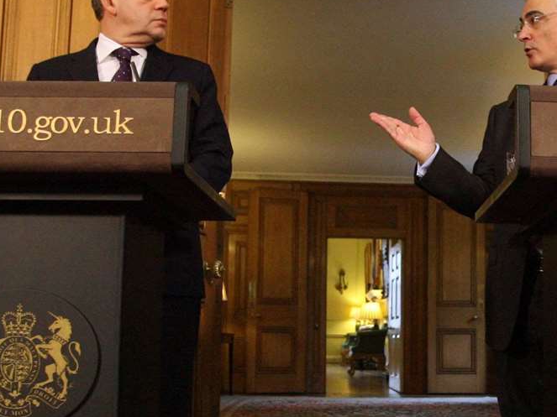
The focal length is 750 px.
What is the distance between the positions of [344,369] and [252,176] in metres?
6.51

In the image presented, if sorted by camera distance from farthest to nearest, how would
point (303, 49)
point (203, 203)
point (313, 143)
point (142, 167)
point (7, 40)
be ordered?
point (313, 143) → point (303, 49) → point (7, 40) → point (203, 203) → point (142, 167)

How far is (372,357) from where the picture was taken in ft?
44.9

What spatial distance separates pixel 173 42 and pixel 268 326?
702 centimetres

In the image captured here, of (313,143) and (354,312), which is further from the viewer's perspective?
(354,312)

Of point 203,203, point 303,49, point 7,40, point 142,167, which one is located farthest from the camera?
point 303,49

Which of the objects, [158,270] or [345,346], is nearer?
[158,270]

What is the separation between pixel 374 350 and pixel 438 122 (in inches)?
273

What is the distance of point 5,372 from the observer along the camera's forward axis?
1.16 metres

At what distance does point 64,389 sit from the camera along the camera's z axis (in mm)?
1144

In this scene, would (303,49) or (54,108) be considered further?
(303,49)

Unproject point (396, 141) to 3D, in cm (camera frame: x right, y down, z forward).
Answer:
(24, -13, 148)

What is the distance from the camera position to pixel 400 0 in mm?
5174

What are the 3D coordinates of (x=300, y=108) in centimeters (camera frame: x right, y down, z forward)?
(24, -97, 757)

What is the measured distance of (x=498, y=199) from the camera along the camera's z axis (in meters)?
1.18

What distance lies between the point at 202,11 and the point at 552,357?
7.55 ft

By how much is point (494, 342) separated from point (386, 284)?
12194 millimetres

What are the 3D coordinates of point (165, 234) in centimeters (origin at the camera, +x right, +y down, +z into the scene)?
(-21, 5, 144)

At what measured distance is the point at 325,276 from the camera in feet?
31.2

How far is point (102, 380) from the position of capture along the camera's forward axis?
3.75 ft

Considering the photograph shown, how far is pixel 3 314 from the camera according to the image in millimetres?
1181

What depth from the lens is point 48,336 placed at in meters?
1.16

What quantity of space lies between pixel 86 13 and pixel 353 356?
11866mm
